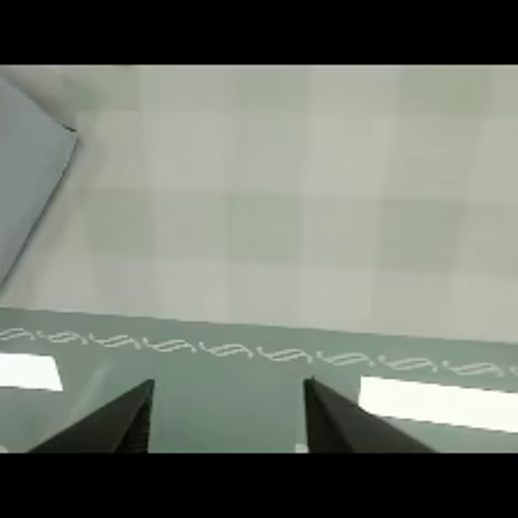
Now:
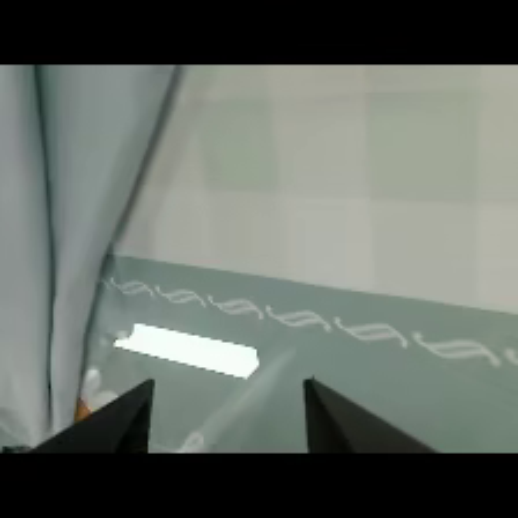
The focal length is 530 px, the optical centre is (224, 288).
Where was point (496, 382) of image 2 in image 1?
[307, 373]
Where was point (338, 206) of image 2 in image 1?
[198, 264]
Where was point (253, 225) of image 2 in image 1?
[130, 278]
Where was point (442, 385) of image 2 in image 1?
[275, 379]
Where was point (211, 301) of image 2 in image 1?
[92, 339]
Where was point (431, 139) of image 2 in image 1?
[259, 220]
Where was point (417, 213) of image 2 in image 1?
[253, 267]
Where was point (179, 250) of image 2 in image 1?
[62, 300]
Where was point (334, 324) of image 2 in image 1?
[198, 347]
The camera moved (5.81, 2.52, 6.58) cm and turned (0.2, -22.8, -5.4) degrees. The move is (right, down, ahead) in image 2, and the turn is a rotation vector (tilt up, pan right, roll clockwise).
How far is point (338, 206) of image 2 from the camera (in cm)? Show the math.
In image 1: (198, 264)
Lens distortion: small
Without the rotation = (198, 264) rotated by (-0.2, 22.8, 5.4) degrees = (419, 272)
Parallax in x = 419 − 338 = 81 px
Pixels from centre = 419 − 224 = 195 px
Depth = (focal length × move right − pixels from centre × move ahead) / parallax = (530 × 5.81 − 195 × 6.58) / 81 = (3079.3 − 1283.1) / 81 = 1796.2 / 81 = 22.2 cm
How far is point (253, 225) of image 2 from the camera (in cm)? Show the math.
In image 1: (130, 278)
Lens distortion: small
Without the rotation = (130, 278) rotated by (-0.2, 22.8, 5.4) degrees = (345, 281)
Parallax in x = 345 − 253 = 92 px
Pixels from centre = 345 − 224 = 121 px
Depth = (focal length × move right − pixels from centre × move ahead) / parallax = (530 × 5.81 − 121 × 6.58) / 92 = (3079.3 − 796.18) / 92 = 2283.12 / 92 = 24.8 cm
